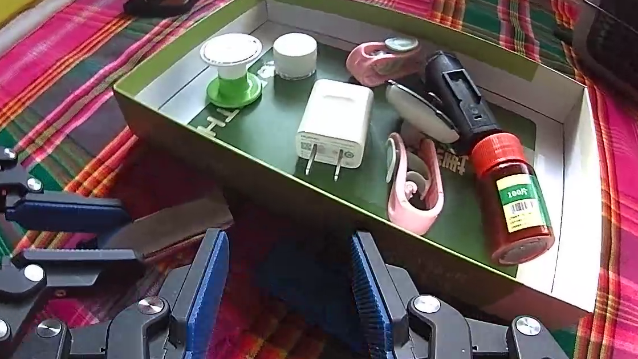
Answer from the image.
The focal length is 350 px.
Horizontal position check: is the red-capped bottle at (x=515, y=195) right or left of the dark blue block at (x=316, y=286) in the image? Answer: right
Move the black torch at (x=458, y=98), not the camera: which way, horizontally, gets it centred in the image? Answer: left
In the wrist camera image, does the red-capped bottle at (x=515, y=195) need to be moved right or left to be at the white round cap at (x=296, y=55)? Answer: left
